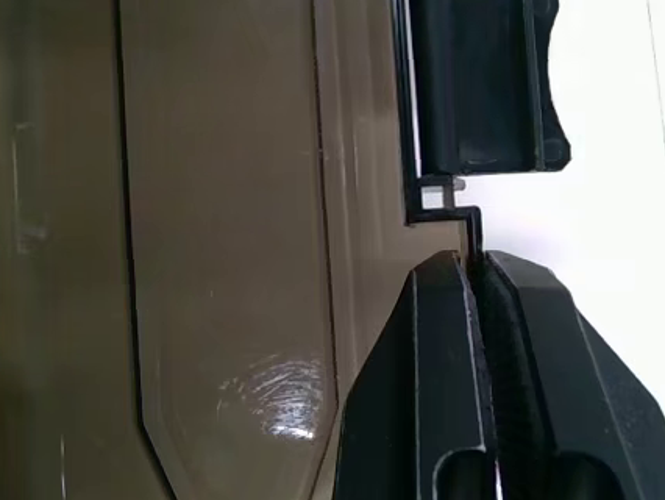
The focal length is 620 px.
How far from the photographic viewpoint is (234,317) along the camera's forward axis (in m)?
0.11

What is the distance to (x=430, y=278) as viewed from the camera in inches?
3.37

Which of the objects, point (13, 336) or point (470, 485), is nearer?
point (470, 485)

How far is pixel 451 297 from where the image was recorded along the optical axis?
0.08 meters

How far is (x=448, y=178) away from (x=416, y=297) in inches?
1.24

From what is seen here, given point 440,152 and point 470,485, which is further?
point 440,152

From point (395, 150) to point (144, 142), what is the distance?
0.149ft

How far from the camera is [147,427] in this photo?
0.11m

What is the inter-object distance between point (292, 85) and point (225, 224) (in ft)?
0.10

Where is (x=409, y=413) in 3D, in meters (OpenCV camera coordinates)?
(0.008, 0.017, 0.065)

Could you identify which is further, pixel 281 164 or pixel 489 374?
pixel 281 164

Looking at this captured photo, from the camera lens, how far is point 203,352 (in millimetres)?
111

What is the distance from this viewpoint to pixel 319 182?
4.76 inches

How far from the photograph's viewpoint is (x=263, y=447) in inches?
4.49

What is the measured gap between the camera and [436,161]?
0.10 m

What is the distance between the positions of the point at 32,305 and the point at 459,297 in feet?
0.23

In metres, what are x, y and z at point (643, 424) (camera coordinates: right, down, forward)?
(0.032, 0.018, 0.062)

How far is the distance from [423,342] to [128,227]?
0.06 metres

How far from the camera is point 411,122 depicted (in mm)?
105

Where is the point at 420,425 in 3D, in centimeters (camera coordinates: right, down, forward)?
(0.9, 1.8, 6.1)
